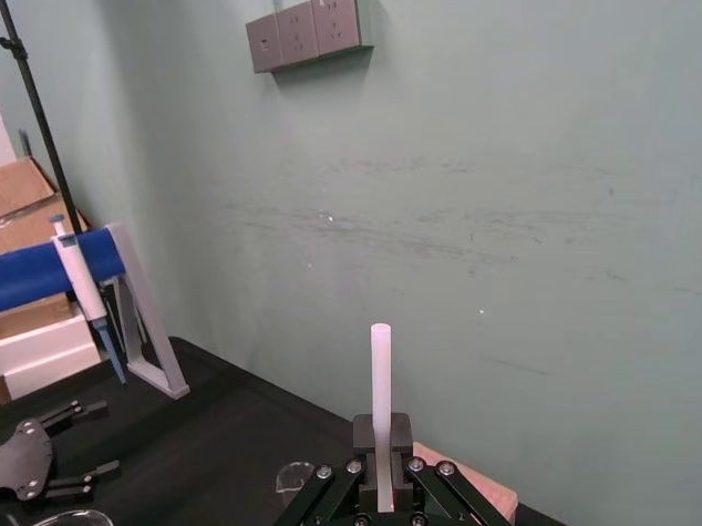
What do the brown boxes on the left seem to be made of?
Cardboard.
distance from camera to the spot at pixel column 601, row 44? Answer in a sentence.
That's 0.496 meters.
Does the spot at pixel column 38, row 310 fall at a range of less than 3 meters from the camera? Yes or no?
yes
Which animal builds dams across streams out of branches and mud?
Beavers build dams from branches and mud.
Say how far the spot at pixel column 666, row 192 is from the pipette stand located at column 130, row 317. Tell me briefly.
~0.791 meters
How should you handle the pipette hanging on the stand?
Gently, by its handle, keeping the tip clear.
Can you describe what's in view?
A black gripper holds a pale pink rod upright over a black tabletop, with a pipette on a blue and white stand, cardboard, and another gripper off to the left, and a scuffed pale green wall behind.
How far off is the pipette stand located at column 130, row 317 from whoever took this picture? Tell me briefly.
0.730 meters or so.
